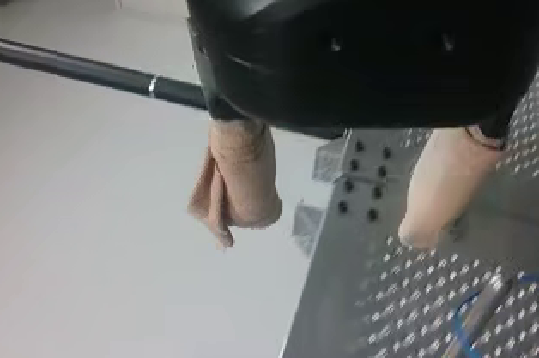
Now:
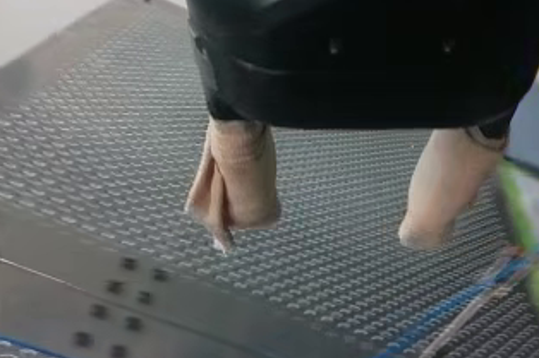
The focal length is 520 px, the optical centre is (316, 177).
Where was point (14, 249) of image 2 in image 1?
[501, 201]
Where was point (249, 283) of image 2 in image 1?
out of view
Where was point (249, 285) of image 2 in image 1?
out of view
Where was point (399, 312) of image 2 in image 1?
out of view
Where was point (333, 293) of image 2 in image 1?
out of view
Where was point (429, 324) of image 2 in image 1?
out of view
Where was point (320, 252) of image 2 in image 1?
out of view
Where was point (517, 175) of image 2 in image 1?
out of view
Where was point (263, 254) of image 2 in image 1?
out of view
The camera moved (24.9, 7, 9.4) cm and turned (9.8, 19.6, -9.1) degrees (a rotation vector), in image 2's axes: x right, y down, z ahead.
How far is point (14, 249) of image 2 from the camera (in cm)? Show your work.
Same point in image 1: (501, 201)
Lens distortion: small
Without the rotation = (501, 201) rotated by (-9.8, -19.6, 9.1) degrees = (306, 303)
Shift in x = 306 - 14 = 292 px
Pixels from centre = 306 - 316 = -10 px
Depth = (focal length * move right - pixels from centre * move ahead) / shift = (520 * 24.9 - (-10) * 9.4) / 292 = (12948 - (-94)) / 292 = 13042 / 292 = 44.7 cm
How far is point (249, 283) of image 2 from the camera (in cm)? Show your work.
Same point in image 1: out of view, so can't triangulate
Depth by eye ≈ 54.2 cm
